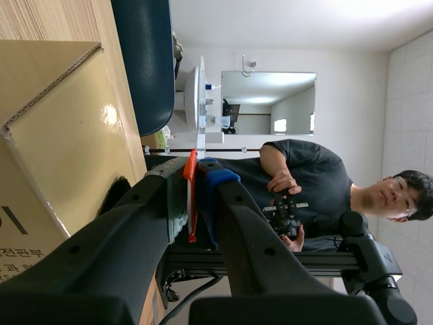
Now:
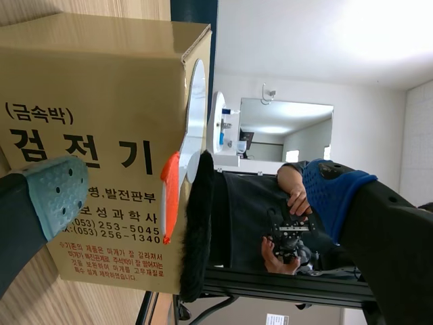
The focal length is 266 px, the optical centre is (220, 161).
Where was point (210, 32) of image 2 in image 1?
[100, 52]
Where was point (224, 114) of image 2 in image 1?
[206, 90]
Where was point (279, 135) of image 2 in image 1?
[265, 104]
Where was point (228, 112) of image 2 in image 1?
[209, 87]
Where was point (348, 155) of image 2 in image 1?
[333, 122]
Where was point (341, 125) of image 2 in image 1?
[324, 93]
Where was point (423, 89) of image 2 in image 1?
[404, 49]
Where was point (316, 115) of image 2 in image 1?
[300, 82]
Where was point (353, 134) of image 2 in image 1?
[336, 101]
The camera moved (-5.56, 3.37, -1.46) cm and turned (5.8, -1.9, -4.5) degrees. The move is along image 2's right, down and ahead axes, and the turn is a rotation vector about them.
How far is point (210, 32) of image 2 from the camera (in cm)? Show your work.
Same point in image 1: (100, 52)
Lens distortion: small
Corrected for the turn = (100, 52) rotated by (-5.8, 1.9, 4.5) degrees = (122, 75)
Disparity in x = 122 - 210 = -88 px
Pixels from centre = 122 - 220 = -98 px
Depth = (focal length * move right - pixels from centre * move ahead) / disparity = (266 * (-5.56) - (-98) * (-1.46)) / (-88) = (-1478.96 - 143.08) / (-88) = -1622.04 / (-88) = 18.4 cm
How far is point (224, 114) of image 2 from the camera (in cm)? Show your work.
Same point in image 1: (206, 90)
Lens distortion: small
Corrected for the turn = (206, 90) rotated by (-5.8, 1.9, 4.5) degrees = (219, 118)
Disparity in x = 219 - 224 = -5 px, too small to triangulate
Estimated depth: about 272.5 cm
